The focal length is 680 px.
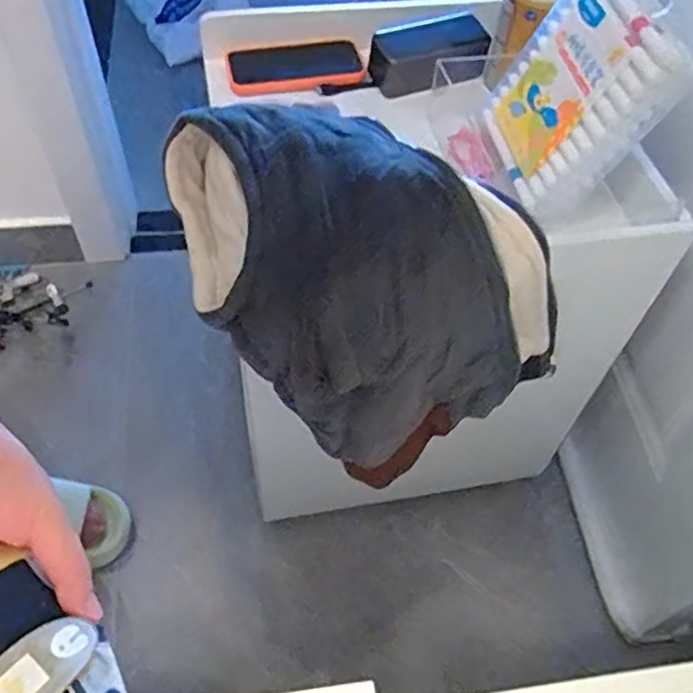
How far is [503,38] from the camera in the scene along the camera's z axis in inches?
28.92

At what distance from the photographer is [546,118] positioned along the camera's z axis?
610 mm

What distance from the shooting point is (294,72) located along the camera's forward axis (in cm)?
77.0

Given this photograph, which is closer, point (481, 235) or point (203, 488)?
point (481, 235)

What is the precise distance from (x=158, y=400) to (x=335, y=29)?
1.957 feet

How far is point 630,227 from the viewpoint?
0.584 m

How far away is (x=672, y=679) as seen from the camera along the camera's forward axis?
0.488 m

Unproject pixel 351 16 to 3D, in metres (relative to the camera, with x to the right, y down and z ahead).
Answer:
(0.006, -0.382, 0.787)

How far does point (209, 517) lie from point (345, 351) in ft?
1.843

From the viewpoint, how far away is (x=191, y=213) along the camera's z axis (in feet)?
1.801

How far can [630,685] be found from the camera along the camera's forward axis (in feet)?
1.593

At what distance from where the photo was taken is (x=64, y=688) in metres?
0.288

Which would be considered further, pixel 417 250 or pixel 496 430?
pixel 496 430

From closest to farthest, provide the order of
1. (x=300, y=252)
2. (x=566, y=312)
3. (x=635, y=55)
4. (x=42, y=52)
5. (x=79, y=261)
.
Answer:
(x=300, y=252) < (x=635, y=55) < (x=566, y=312) < (x=42, y=52) < (x=79, y=261)

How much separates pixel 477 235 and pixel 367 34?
1.290 ft

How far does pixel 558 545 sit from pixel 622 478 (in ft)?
0.420

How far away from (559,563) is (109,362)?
0.740 meters

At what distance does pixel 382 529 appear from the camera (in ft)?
3.036

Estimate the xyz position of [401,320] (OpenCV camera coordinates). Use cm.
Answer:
(4.0, -1.9, 49.4)

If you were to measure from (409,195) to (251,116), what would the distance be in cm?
14.9

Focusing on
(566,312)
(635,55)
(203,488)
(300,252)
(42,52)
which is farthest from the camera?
(203,488)

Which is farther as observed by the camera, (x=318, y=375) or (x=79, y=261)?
(x=79, y=261)

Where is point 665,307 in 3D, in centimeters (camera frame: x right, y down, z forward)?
(37.0, -4.5, 78.8)
